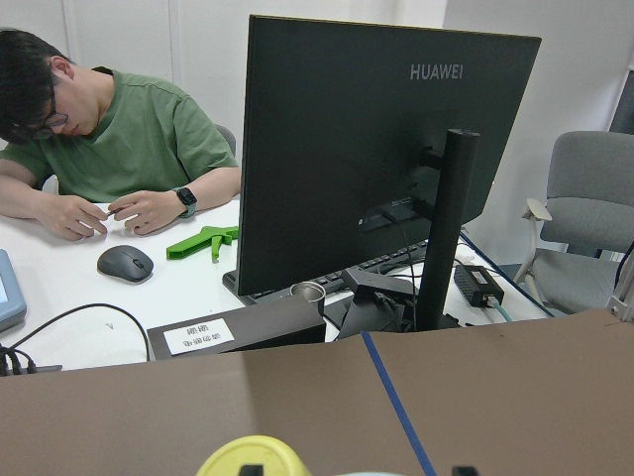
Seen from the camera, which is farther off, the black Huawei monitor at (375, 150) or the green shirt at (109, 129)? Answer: The green shirt is further away.
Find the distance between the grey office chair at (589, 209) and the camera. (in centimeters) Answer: 169.8 centimeters, roughly.
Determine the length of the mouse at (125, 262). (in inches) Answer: 3.7 inches or so.
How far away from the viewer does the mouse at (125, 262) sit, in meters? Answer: It's 0.813 meters away.
